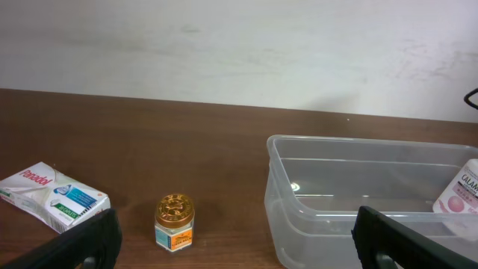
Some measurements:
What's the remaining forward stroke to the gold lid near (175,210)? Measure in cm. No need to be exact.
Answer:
12 cm
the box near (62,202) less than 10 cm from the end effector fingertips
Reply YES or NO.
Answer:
NO
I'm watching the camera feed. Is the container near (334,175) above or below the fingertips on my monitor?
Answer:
above
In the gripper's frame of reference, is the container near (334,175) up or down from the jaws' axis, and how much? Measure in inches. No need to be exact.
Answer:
5 in down
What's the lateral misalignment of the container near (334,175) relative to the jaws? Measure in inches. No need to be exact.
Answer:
5 in to the right
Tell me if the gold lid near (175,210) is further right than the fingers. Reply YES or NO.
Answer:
NO
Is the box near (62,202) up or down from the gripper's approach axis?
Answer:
down
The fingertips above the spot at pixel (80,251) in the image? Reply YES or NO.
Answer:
YES
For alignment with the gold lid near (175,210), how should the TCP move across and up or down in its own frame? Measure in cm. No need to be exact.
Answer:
7 cm to the left; 10 cm down
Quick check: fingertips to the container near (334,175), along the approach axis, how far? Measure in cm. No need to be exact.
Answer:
22 cm
